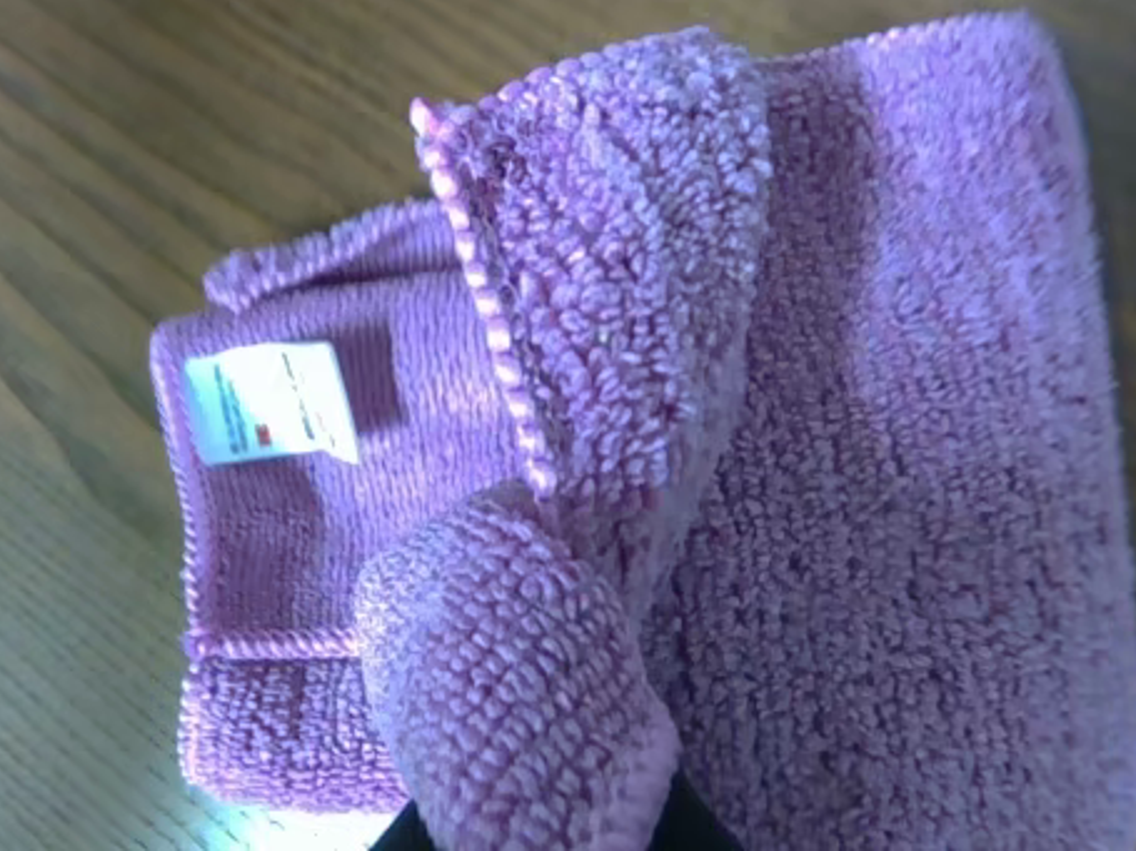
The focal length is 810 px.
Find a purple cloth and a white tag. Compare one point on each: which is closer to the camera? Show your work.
Purple cloth: pixel (862, 405), depth ≈ 11.2 cm
White tag: pixel (268, 403), depth ≈ 14.4 cm
Compare the depths: 11.2 < 14.4
Closer: purple cloth
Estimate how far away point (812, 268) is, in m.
0.113
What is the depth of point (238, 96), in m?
0.172
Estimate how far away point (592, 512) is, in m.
0.093
